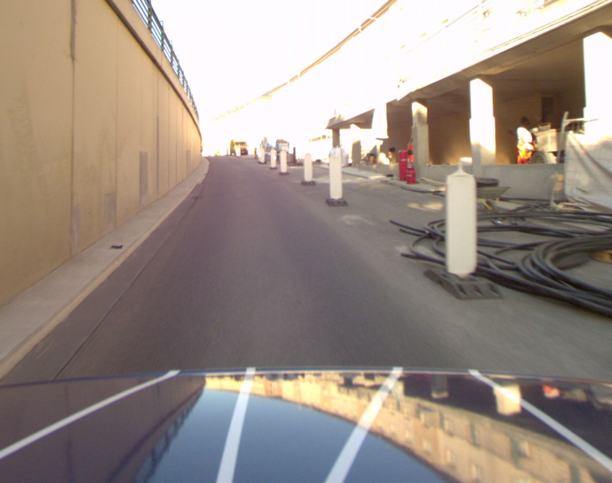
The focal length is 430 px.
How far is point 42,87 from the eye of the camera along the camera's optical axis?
4.21 metres

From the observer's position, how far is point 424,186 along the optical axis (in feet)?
50.5

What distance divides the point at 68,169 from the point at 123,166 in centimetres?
252

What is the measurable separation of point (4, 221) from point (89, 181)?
224cm

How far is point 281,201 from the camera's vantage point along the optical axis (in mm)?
12545

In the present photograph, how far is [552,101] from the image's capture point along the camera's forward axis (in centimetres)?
1687

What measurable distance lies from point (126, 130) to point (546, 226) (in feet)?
26.1

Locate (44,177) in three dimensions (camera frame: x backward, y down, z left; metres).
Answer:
(-4.51, -0.69, 2.96)

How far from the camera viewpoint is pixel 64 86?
4.82 meters

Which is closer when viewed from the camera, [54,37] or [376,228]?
[54,37]

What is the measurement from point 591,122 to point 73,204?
919cm

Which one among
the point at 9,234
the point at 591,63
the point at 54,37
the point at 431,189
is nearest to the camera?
the point at 9,234

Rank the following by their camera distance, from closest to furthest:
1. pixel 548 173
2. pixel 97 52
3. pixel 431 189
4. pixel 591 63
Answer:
pixel 97 52, pixel 591 63, pixel 548 173, pixel 431 189

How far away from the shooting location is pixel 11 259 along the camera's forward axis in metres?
4.02

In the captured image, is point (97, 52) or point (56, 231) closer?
point (56, 231)

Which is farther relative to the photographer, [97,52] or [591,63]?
[591,63]

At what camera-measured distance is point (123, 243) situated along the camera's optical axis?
6.93 metres

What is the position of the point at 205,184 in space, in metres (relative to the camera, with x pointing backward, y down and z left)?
(-17.04, -2.27, 4.15)

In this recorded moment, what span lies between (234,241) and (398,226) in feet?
10.8

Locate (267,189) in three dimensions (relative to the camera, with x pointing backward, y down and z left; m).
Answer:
(-15.57, -1.90, 1.48)

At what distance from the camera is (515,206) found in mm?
10575

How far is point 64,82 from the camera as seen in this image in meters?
4.80

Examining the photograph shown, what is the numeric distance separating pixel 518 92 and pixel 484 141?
4401 millimetres
